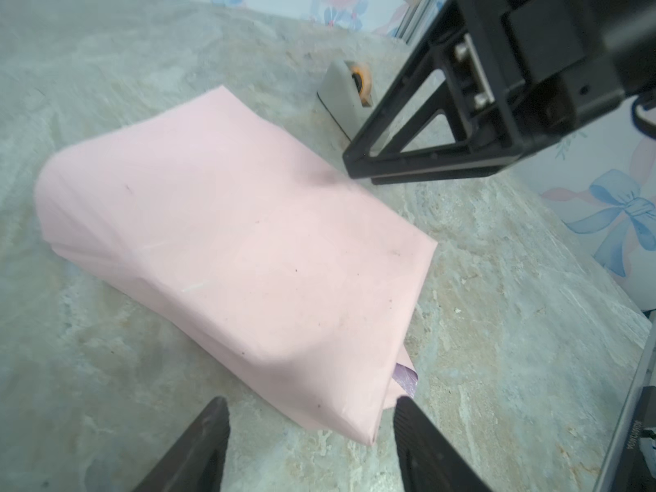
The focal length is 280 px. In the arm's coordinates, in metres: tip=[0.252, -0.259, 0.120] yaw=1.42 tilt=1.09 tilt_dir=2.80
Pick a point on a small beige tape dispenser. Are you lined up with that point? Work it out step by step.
Small beige tape dispenser: at (342, 91)
Where the gripper would land if it went straight down: (255, 431)
Gap right in the image ≈ 0.070 m
Gap up in the image ≈ 0.361 m
Image right, in the arm's axes = (cos(yaw), sin(yaw)) = (cos(1.42), sin(1.42)) = (0.150, 0.989)
Image up, in the arm's axes = (-sin(yaw), cos(yaw)) = (-0.989, 0.150)
Move = gap right × image right + gap up × image up = 0.070 × (0.150, 0.989) + 0.361 × (-0.989, 0.150) = (-0.347, 0.123) m
New position = tip + move = (0.252, -0.259) + (-0.347, 0.123) = (-0.095, -0.136) m
Length of the move = √((-0.347)² + 0.123²) = 0.368 m
Lined up (within 0.02 m)? 0.368 ≥ 0.02, so no
